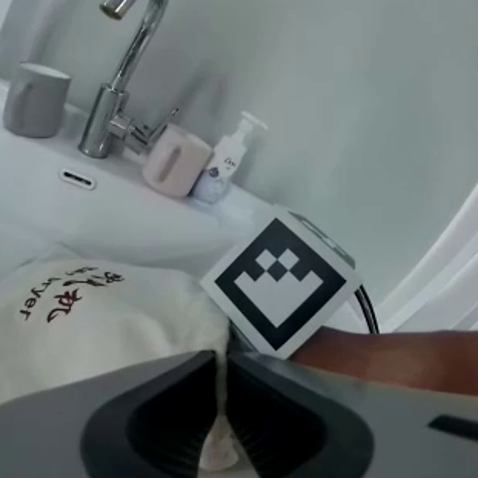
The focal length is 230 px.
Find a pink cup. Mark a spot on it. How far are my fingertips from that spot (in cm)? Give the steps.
Where the fingertips would meet: at (231, 346), depth ≈ 11.0 cm
Pink cup: at (175, 162), depth ≈ 31.9 cm
Forward = object depth - fingertip depth = 31.9 - 11.0 = 20.9 cm
Right of the fingertips ≈ -6.5 cm
Down from the fingertips ≈ -16.4 cm
Straight-line distance = sqrt(forward^2 + right^2 + down^2) = sqrt(20.9^2 + (-6.5)^2 + (-16.4)^2) = 27.3 cm
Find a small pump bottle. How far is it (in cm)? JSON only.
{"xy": [234, 152], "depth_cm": 36.6}
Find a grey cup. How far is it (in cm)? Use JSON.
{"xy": [37, 100], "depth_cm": 23.6}
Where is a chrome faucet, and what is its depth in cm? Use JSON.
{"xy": [132, 53], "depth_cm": 25.4}
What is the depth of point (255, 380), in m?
0.080
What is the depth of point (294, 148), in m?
0.581
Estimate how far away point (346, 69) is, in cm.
47.6
